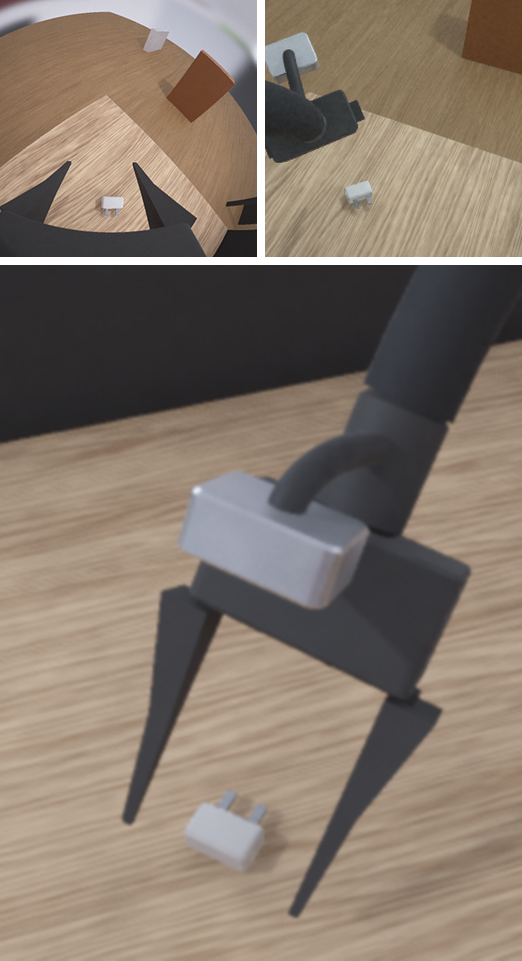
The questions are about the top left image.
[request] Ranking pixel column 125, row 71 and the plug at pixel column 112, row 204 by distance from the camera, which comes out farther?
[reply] Pixel column 125, row 71
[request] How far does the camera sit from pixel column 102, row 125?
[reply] 0.32 meters
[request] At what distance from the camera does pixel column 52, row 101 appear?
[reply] 1.23 meters
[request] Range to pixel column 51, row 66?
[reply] 1.47 meters
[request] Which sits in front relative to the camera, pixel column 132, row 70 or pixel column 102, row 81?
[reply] Pixel column 102, row 81
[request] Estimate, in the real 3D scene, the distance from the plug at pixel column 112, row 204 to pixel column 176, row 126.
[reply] 1.57 meters
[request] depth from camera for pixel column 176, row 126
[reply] 1.63 meters
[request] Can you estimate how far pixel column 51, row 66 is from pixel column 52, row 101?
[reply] 0.72 meters
